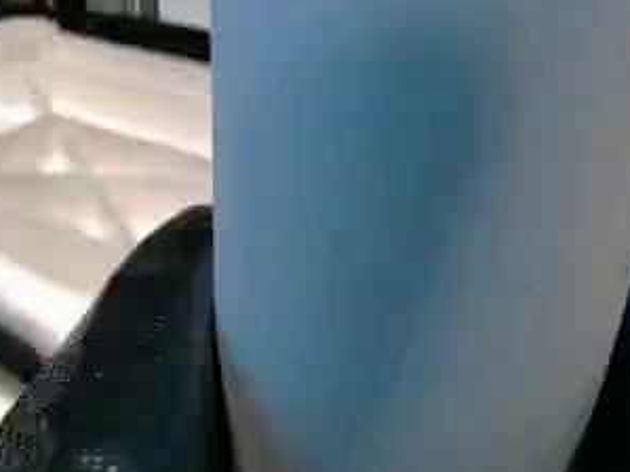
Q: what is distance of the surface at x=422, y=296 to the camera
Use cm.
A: About 6.6 centimeters
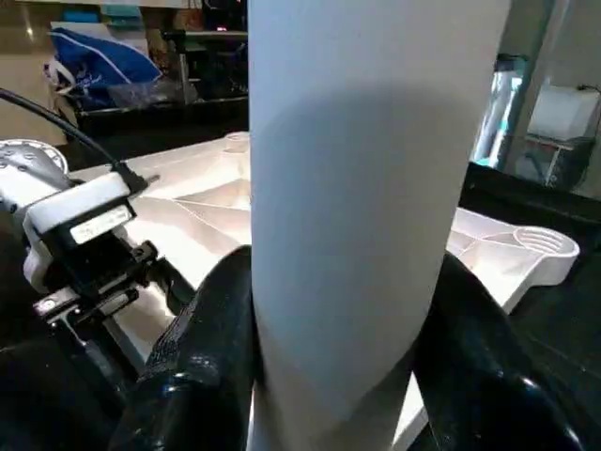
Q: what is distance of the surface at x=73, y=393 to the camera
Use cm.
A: About 24.1 centimeters
